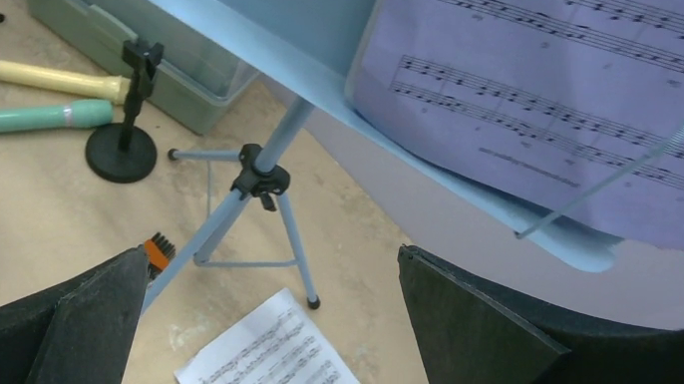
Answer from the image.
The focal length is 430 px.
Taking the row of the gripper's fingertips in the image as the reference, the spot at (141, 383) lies below it.
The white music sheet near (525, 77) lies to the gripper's right.
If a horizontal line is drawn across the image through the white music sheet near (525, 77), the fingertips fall below it.
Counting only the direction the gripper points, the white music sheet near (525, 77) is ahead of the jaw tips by 9.3 cm.
